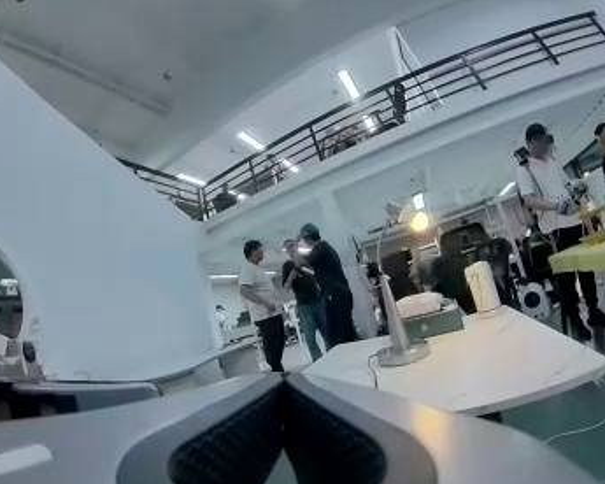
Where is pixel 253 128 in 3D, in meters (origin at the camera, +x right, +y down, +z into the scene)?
(-1.202, -2.810, 6.237)

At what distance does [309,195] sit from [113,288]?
2.792 m

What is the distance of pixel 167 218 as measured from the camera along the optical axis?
2301mm

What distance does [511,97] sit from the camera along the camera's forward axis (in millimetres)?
2582

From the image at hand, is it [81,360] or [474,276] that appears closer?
[474,276]

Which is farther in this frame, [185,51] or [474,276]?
[185,51]

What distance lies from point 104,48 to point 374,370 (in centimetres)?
607.6

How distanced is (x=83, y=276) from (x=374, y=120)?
13.521ft

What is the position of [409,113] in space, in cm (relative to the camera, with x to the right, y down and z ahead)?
(159.7, -191.7, 360.8)

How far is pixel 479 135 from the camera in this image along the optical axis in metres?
2.922

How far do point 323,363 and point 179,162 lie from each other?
7086 millimetres

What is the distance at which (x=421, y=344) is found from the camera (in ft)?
2.150

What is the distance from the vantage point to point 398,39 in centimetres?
384.5

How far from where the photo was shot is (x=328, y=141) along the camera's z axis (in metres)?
4.043

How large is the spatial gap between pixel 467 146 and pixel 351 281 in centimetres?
239.8

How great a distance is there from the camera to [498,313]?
0.740 meters

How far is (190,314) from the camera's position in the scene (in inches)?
85.91

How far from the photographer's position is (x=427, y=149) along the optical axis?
309.4 centimetres

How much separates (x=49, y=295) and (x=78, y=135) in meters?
1.278

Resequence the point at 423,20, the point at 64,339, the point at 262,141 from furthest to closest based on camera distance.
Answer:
the point at 262,141, the point at 423,20, the point at 64,339

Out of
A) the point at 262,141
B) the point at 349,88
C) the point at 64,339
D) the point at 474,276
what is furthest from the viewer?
the point at 262,141

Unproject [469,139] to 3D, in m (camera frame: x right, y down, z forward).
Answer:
(2.119, -1.305, 2.971)

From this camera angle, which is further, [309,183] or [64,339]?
[309,183]
